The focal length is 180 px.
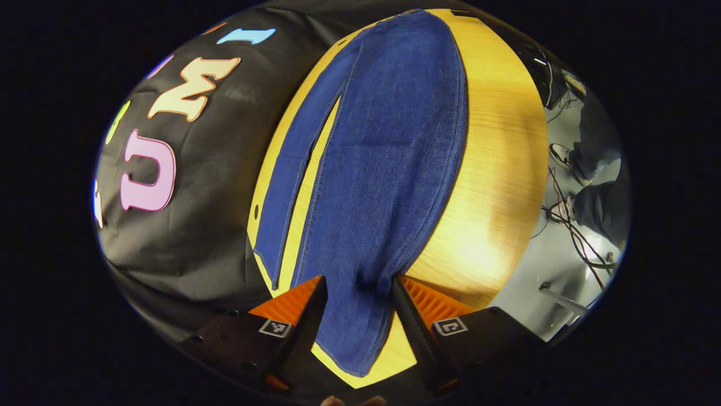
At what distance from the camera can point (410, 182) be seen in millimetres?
138

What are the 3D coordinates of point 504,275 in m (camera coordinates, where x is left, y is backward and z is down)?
(-0.090, -0.078, 0.049)

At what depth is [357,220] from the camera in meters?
0.175

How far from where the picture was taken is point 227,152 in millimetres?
482

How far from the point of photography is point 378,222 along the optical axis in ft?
0.508

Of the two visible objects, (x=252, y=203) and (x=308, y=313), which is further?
(x=252, y=203)

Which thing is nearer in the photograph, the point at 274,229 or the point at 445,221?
the point at 445,221

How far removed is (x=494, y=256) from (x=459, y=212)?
0.042m

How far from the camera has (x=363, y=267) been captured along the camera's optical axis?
0.159 metres

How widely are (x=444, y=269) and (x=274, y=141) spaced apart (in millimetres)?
663

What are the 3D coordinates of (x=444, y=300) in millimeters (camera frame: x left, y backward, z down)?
(-51, -87, 65)

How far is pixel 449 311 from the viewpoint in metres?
0.074

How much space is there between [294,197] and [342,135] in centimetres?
15.1

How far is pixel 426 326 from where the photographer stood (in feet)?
0.214

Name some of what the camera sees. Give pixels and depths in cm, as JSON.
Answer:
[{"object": "light wooden table", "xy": [501, 169], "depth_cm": 8.9}]

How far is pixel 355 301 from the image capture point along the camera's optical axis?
6.27 inches

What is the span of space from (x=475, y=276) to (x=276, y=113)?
2.511ft

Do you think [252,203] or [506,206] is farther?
[252,203]
